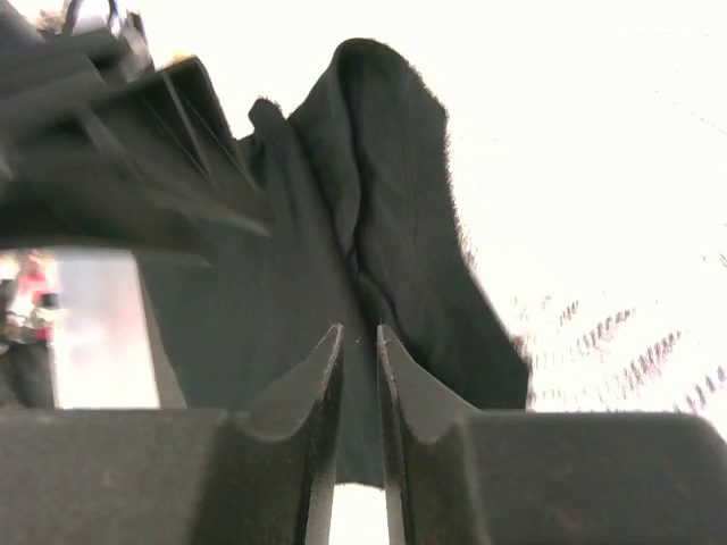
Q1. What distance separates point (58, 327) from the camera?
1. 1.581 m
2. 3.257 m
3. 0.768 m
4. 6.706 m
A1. 3

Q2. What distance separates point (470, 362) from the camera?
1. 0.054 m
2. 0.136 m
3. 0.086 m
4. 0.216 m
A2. 4

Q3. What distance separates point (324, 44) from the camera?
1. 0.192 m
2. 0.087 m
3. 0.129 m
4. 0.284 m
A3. 4

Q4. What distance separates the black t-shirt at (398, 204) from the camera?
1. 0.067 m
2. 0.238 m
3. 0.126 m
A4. 2

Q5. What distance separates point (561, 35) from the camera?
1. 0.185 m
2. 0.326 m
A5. 1

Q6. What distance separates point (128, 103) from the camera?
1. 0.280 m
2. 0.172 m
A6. 2

